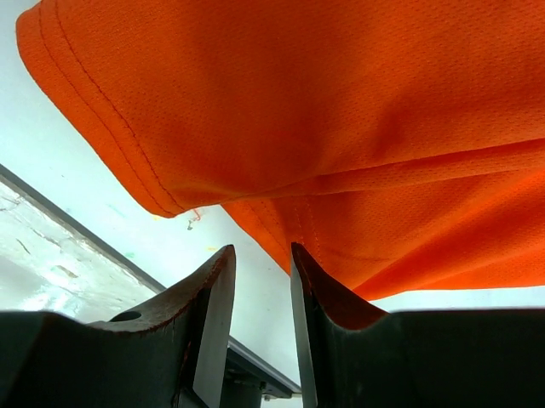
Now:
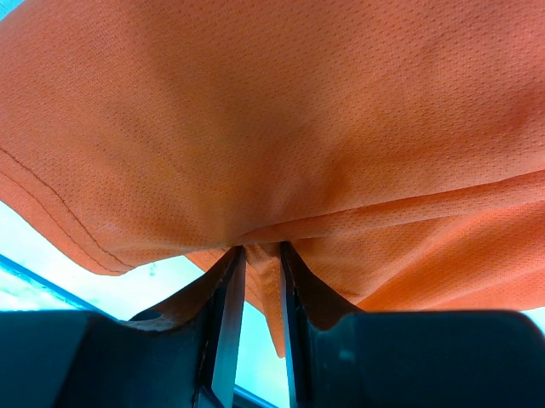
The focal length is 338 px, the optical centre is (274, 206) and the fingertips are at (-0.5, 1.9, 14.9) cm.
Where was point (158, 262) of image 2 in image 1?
[207, 207]
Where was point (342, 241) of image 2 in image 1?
[381, 199]
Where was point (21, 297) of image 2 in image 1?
[63, 247]
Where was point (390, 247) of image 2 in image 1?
[428, 208]
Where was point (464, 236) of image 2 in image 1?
[503, 200]
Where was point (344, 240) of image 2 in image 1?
[383, 198]
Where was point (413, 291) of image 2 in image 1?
[441, 258]
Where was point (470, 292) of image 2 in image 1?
[495, 262]
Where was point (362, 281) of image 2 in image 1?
[393, 244]
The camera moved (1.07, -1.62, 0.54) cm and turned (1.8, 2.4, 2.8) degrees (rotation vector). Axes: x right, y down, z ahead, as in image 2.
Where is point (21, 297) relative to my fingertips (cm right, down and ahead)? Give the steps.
Same point in image 1: (63, 247)
Lens distortion: small
Corrected for the turn = (63, 247) rotated by (-1.8, -2.4, -2.8) degrees = (44, 270)
Shift in y = 270 − 297 = -27 px
Pixels from centre = 270 − 206 = 64 px
Depth = (focal length × move down − pixels from centre × move ahead) ÷ shift = (338 × (-1.62) − 64 × 0.54) ÷ (-27) = (-547.56 − 34.56) ÷ (-27) = -582.12 ÷ (-27) = 21.6 cm
Right of the camera ≈ -16.4 cm
Down from the camera ≈ 5.9 cm
Offset = (right, down, depth) − fingertips = (-16.4, 5.9, 21.6) − (-0.5, 1.9, 14.9) = (-15.9, 4.0, 6.7) cm
Would the fingertips close on that exact spot? no
